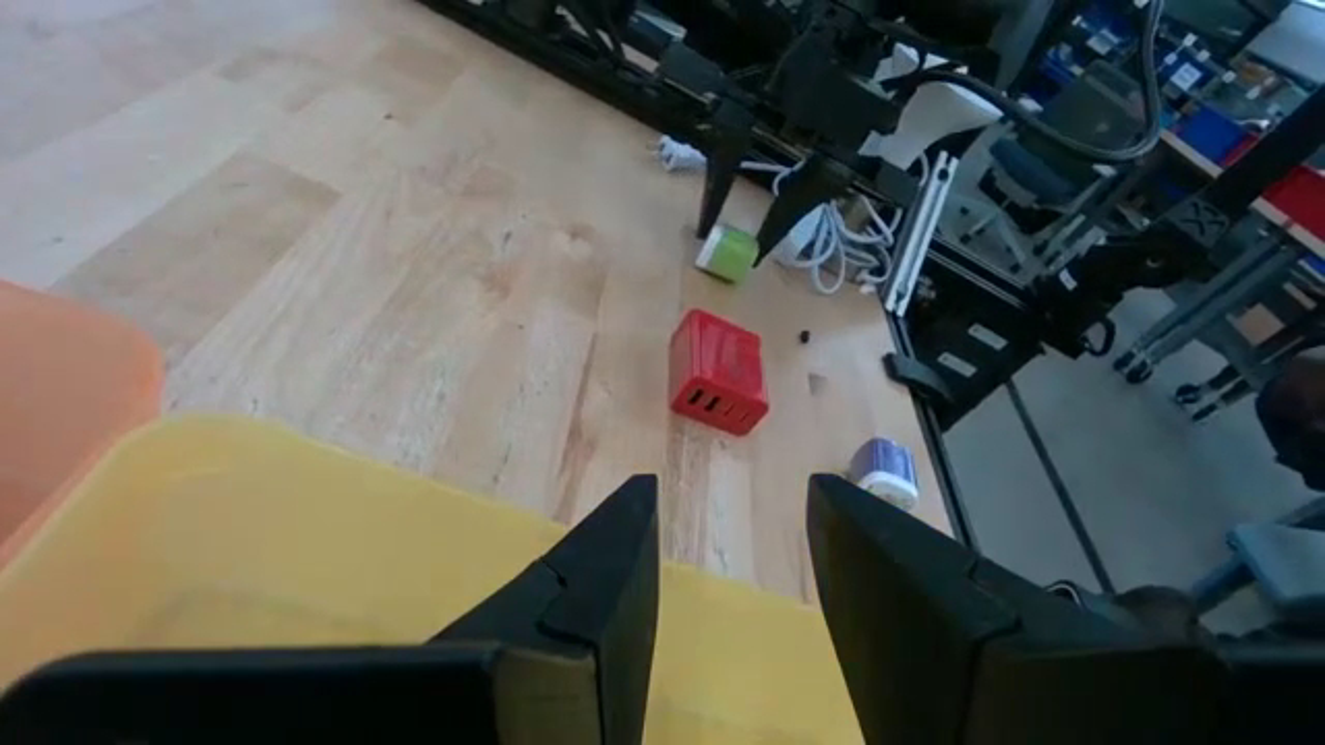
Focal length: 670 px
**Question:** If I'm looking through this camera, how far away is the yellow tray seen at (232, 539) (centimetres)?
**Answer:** 17.3

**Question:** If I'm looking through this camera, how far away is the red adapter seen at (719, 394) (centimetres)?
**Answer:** 33.1

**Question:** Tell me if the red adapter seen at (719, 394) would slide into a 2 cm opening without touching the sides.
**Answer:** nope

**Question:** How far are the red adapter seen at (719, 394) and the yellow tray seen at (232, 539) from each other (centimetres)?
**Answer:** 21.3

